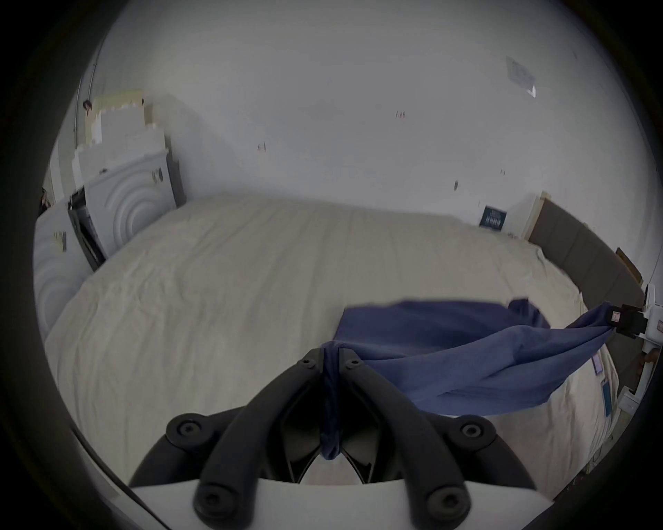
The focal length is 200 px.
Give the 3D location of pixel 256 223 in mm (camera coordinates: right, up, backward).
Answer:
(-271, 152, -660)

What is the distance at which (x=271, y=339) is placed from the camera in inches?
12.20

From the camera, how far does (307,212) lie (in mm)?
767

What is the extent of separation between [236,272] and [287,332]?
215mm

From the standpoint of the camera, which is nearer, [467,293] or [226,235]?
[467,293]

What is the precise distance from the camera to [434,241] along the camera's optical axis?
639mm

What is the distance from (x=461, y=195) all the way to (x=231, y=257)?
1049mm

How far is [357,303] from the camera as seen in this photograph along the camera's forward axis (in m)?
0.388

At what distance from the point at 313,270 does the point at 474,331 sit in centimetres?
37.9

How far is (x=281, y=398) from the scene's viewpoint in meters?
0.062

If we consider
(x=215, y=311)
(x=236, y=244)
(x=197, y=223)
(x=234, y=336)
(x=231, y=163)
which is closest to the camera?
(x=234, y=336)

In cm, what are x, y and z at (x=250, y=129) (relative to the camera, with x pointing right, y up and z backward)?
(-40.6, 67.5, -76.6)

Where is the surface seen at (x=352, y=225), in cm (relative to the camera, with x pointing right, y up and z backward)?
(7.1, 14.4, -69.2)

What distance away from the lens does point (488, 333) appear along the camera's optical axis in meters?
0.292

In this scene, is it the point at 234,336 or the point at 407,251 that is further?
the point at 407,251

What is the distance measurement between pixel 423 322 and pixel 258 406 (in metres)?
0.321

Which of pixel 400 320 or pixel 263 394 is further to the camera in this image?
pixel 400 320

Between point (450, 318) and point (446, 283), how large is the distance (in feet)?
0.503

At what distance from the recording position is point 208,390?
8.70 inches

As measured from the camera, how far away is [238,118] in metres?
0.728

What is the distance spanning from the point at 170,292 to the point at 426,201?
1.076 meters

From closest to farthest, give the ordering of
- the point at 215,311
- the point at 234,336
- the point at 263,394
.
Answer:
the point at 263,394 → the point at 234,336 → the point at 215,311

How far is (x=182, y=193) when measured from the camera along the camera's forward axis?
991 millimetres
